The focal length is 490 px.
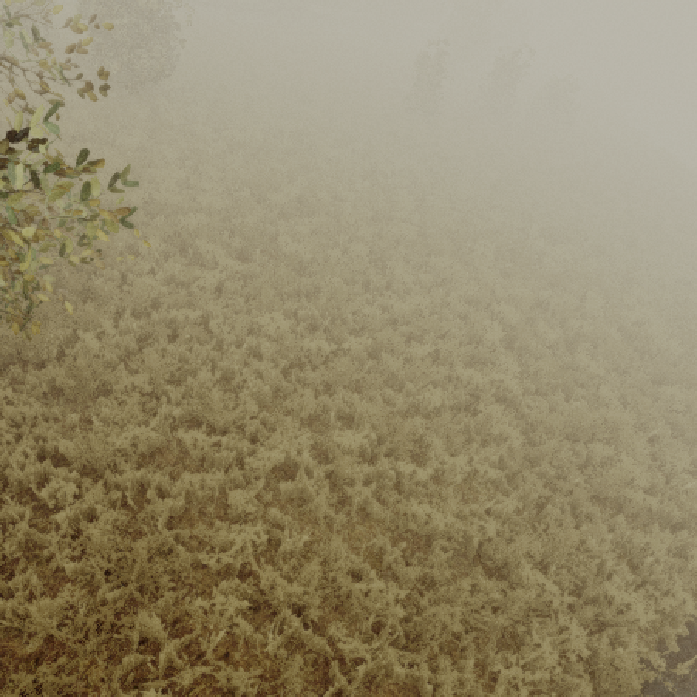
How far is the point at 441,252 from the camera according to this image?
42.8ft

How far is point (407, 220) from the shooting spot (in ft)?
46.7

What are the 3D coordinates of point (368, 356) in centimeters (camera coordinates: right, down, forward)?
(39, 13, 950)

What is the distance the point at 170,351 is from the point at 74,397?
57.8 inches

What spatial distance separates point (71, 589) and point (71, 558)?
0.48m

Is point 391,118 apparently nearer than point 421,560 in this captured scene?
No

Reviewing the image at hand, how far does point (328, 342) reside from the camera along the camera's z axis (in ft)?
30.1

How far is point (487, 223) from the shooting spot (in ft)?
51.4

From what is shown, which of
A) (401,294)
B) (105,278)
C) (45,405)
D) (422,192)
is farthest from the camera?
(422,192)

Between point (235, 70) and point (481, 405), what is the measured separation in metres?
20.3

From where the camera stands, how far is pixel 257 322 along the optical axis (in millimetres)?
9195

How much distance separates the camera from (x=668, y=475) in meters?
9.25

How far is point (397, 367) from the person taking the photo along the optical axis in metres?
8.91

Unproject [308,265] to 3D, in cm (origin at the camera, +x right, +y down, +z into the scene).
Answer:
(-89, -188, 1091)

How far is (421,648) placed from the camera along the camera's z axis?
572cm

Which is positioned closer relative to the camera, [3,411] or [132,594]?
[132,594]

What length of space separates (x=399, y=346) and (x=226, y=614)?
208 inches

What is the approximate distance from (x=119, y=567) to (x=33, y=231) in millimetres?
3913

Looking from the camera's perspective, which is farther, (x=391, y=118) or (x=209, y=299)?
(x=391, y=118)

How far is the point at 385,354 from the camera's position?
9.16m

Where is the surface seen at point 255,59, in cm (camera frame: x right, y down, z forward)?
(-466, -1458, 2429)

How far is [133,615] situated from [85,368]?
3343mm

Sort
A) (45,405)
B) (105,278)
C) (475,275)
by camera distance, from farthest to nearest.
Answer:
(475,275) > (105,278) > (45,405)
